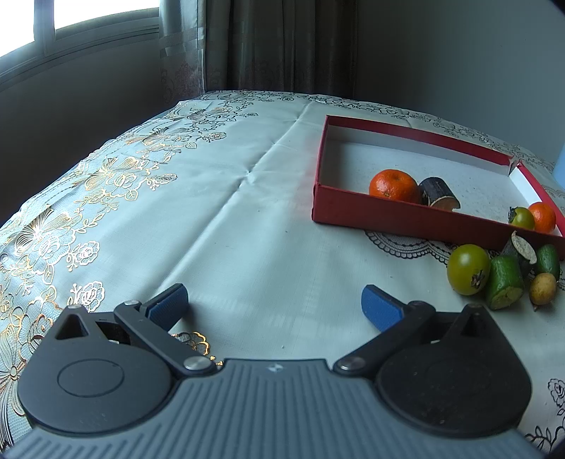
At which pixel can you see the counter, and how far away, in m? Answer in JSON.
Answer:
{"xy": [247, 218], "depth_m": 0.214}

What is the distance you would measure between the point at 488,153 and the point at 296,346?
0.39 meters

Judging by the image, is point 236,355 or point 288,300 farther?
point 288,300

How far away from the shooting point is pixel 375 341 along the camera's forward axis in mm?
70

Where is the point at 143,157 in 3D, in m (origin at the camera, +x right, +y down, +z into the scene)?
(-0.175, -0.088, 0.311)

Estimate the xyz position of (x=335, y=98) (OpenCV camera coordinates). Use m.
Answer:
(0.144, -0.299, 0.566)

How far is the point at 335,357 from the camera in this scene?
0.12 metres

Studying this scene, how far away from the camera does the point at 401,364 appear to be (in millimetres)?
55

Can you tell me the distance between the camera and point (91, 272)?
0.527ft

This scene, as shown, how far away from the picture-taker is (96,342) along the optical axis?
0.198 ft

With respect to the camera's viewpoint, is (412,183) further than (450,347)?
Yes

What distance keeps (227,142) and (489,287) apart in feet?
1.09

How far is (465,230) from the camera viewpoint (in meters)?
0.17

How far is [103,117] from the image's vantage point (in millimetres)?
615

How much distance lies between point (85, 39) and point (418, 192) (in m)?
0.86

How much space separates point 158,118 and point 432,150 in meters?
0.49

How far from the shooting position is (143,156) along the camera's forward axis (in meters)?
0.31

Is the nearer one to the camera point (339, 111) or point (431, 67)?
point (339, 111)
